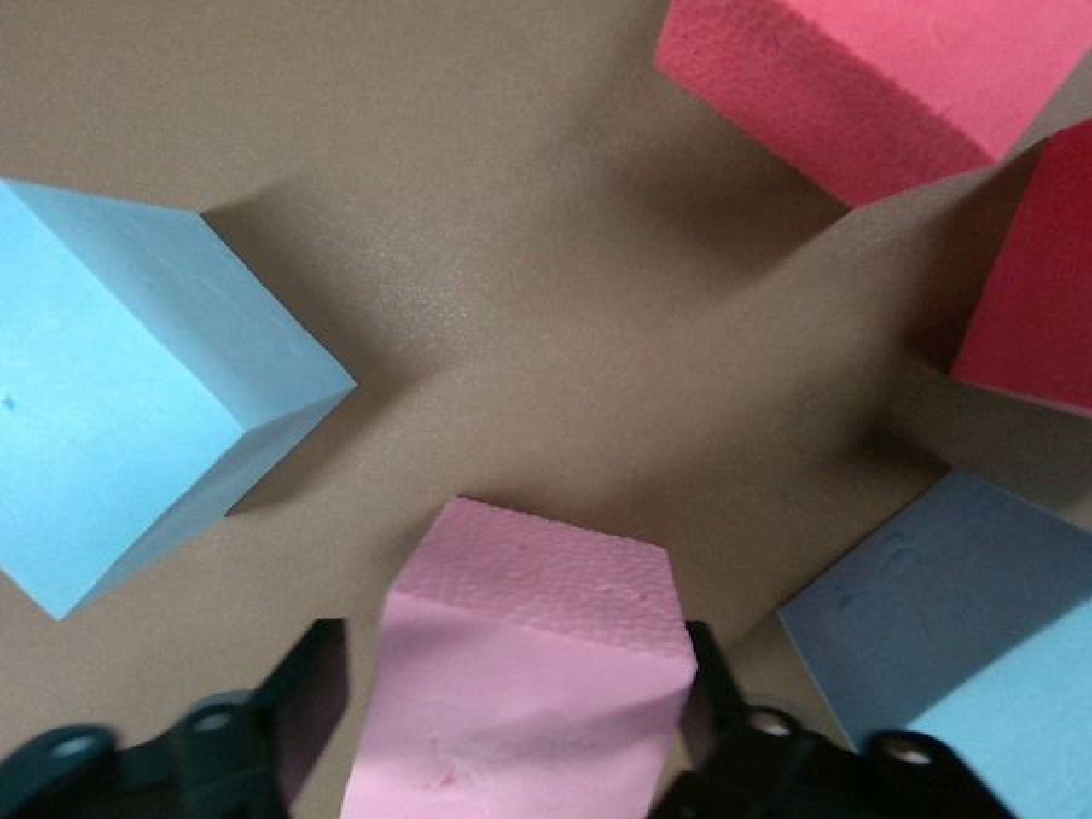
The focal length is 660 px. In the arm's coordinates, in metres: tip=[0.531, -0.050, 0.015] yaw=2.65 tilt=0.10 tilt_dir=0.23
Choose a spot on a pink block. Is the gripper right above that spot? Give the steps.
Pink block: pixel (528, 685)
Spot straight below the gripper: (509, 666)
Error right in the picture ≈ 0.009 m
Error up in the picture ≈ 0.017 m (measured in the arm's xy plane; from this camera angle, the point appears below the landing spot)
Picture right, in the arm's axes = (cos(yaw), sin(yaw)) = (cos(2.65), sin(2.65)) = (-0.882, 0.472)
Picture up, in the arm's axes = (-sin(yaw), cos(yaw)) = (-0.472, -0.882)
Move = error right * picture right + error up * picture up = 0.009 * (-0.882, 0.472) + 0.017 * (-0.472, -0.882) = (-0.016, -0.011) m
Goal = tip + move = (0.531, -0.050) + (-0.016, -0.011) = (0.515, -0.061) m
Distance to move = sqrt((-0.016)^2 + (-0.011)^2) = 0.019 m
Lined up (within 0.02 m)? 0.019 < 0.02, so yes
